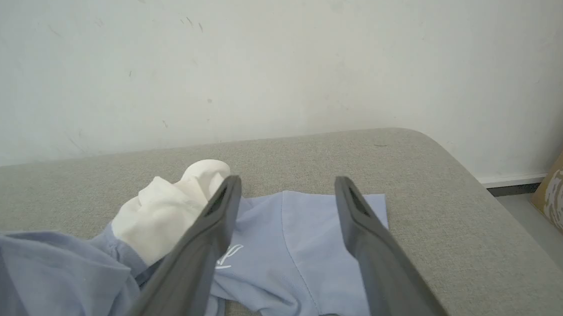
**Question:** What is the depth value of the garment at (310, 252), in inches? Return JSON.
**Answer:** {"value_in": 9.6}

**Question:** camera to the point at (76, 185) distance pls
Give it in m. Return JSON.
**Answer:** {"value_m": 0.399}

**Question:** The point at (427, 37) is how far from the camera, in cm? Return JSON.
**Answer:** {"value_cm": 48.3}

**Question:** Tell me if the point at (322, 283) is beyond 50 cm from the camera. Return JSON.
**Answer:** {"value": false}

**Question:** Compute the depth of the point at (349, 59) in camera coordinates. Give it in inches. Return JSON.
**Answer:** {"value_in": 20.1}

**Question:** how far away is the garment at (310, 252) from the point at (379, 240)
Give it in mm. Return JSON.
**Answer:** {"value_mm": 179}

